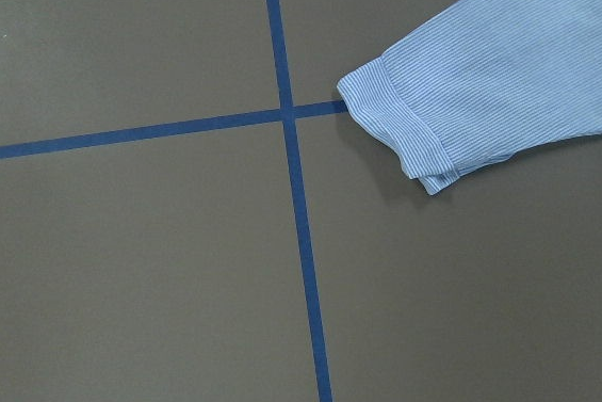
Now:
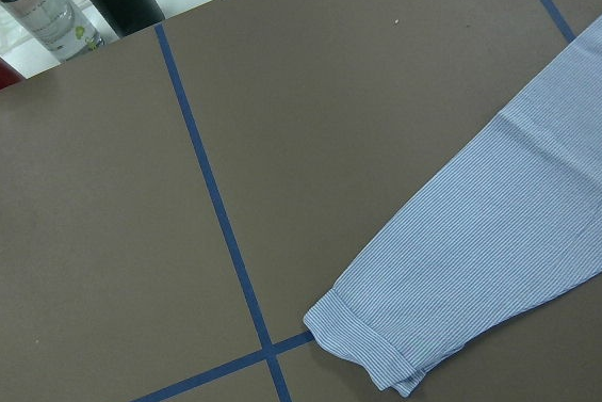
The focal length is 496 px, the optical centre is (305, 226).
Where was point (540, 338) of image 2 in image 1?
[595, 168]
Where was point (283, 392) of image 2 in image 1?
[295, 161]
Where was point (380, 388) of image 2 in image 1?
[410, 176]
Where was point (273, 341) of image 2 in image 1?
[295, 103]
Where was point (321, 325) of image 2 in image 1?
[358, 95]
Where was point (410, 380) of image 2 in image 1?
[442, 178]
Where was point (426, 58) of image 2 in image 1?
out of view
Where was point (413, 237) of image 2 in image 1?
[490, 22]
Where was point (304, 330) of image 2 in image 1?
[334, 98]
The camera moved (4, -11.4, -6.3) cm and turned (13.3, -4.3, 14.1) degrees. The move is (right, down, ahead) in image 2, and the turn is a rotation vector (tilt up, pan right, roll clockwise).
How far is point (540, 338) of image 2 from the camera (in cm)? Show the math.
Match in image 1: (595, 168)
Lens distortion: small
With the camera's turn undone = (595, 168) rotated by (-13.3, 4.3, -14.1) degrees = (632, 207)
Disparity in y = 207 − 338 = -131 px
Pixels from centre = 207 − 226 = -19 px
Depth = (focal length × move down − pixels from centre × move ahead) ÷ disparity = (496 × (-11.4) − (-19) × (-6.3)) ÷ (-131) = (-5654.4 − 119.7) ÷ (-131) = -5774.1 ÷ (-131) = 44.1 cm
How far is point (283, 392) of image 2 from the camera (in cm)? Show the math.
Match in image 1: (295, 161)
Lens distortion: small
With the camera's turn undone = (295, 161) rotated by (-13.3, 4.3, -14.1) degrees = (331, 275)
Disparity in y = 275 − 392 = -117 px
Pixels from centre = 275 − 226 = 49 px
Depth = (focal length × move down − pixels from centre × move ahead) ÷ disparity = (496 × (-11.4) − 49 × (-6.3)) ÷ (-117) = (-5654.4 − (-308.7)) ÷ (-117) = -5345.7 ÷ (-117) = 45.7 cm
